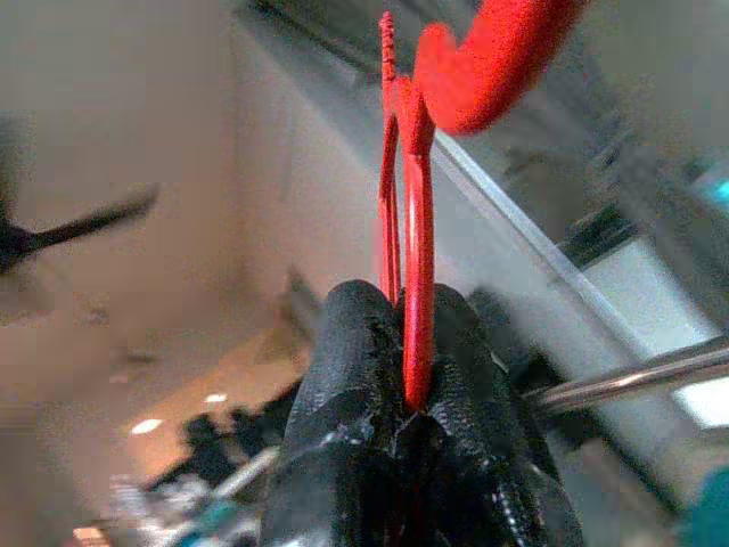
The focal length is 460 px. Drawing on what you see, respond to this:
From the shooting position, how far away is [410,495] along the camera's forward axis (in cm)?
5.8

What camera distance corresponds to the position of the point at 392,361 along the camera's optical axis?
64mm

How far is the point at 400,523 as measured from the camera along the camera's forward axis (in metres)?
0.06

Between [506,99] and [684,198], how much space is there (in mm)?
1144

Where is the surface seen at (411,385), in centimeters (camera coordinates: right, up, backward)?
(0.6, -1.6, -6.2)

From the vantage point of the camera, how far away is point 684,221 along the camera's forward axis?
967 mm

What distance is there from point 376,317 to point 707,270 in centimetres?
114.0

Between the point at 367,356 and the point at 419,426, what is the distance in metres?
0.01

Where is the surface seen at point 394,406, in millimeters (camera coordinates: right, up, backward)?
(4, -19, -60)

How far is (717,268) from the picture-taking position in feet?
3.08

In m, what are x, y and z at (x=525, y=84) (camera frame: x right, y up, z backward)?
(0.019, 0.021, -0.052)

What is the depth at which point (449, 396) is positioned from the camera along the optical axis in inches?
2.41

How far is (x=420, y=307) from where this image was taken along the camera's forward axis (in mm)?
63

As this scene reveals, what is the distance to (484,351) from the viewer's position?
0.07 metres

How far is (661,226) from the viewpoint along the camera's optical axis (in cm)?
101.1
